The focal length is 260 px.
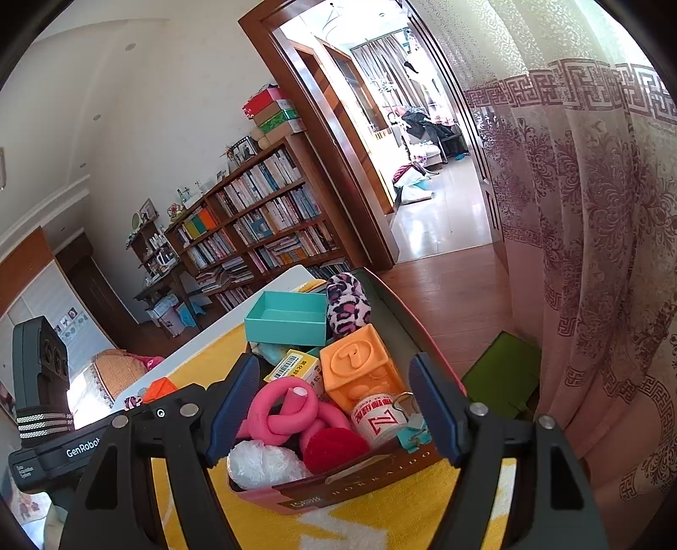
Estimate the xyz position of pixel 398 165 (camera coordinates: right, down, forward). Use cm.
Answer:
(92.7, -173.3, 328.6)

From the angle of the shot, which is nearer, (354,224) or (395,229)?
(354,224)

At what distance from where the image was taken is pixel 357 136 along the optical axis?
2301mm

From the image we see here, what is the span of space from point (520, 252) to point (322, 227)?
118.0 cm

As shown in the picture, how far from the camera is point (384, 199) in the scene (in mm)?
2687

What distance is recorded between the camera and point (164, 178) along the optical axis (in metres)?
1.936

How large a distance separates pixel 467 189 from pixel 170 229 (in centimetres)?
308.0

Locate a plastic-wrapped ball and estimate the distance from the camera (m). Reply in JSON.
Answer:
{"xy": [262, 461], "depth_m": 0.140}

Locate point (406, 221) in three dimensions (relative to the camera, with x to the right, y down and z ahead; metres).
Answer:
(0.736, -0.678, 2.472)

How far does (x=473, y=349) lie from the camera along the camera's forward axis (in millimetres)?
970

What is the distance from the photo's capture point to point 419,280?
5.129 feet

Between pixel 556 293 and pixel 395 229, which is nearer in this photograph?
pixel 556 293

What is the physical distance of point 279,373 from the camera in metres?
0.232

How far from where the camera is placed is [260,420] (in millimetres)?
168

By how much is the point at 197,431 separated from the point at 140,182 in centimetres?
311.4

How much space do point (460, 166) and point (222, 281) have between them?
11.684 ft

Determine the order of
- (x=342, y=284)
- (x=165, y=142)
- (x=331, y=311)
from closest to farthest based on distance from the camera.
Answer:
(x=331, y=311)
(x=342, y=284)
(x=165, y=142)

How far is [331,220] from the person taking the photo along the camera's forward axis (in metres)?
1.484
